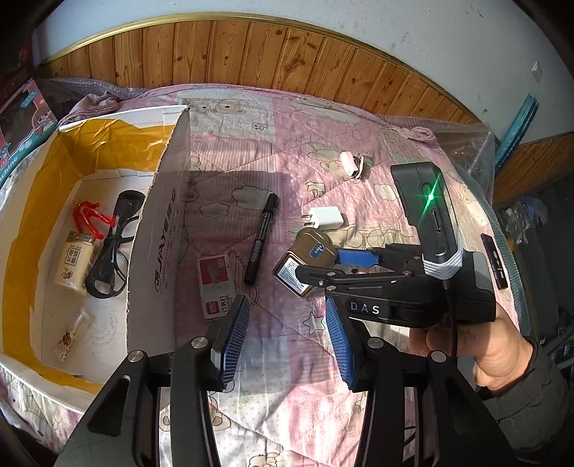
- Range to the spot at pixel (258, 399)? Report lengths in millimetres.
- I'd say 185 millimetres.
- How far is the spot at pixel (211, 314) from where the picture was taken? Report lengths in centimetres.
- Close to 20.9 centimetres.
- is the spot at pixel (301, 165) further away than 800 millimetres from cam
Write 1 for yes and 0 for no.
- 0
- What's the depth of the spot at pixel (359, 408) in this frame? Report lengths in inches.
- Its depth is about 7.8 inches.
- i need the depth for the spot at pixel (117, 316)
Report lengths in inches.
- Around 7.4 inches.
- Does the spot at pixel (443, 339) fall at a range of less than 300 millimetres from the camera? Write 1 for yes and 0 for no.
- 1
